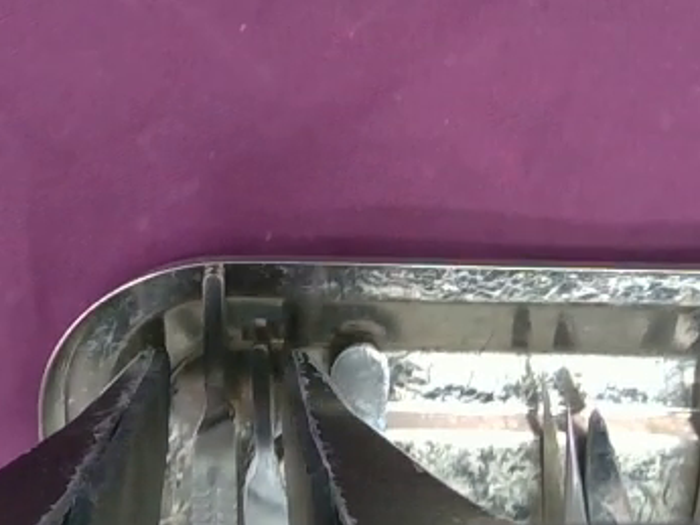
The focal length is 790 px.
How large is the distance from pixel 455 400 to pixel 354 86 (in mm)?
65

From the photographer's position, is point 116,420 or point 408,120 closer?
point 116,420

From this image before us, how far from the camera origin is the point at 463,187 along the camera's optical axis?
5.55 inches

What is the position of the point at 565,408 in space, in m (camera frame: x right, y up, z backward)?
(0.042, -0.028, -0.160)

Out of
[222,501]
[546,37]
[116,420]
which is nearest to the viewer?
[116,420]

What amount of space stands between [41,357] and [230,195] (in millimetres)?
49

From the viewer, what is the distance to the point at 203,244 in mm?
141

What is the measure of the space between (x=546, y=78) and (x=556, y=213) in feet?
0.08

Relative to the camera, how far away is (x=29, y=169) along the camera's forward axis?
134mm

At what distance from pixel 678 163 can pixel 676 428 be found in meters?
0.06

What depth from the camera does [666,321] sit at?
6.06 inches

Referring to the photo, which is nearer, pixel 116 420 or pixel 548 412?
pixel 116 420

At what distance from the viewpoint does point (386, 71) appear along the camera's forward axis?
13.3cm

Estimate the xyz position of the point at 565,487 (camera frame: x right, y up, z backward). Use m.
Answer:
(0.043, -0.045, -0.166)

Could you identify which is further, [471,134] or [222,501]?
[222,501]

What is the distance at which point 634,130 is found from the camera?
139mm

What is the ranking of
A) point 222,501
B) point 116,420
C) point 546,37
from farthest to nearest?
point 222,501, point 546,37, point 116,420

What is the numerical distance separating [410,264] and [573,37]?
1.85 inches

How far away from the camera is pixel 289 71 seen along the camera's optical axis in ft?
0.43

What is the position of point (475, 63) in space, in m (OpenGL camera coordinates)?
(0.021, 0.033, -0.133)

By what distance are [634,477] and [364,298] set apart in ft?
0.22

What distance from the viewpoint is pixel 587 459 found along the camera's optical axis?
0.538ft

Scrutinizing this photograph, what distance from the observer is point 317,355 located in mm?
152
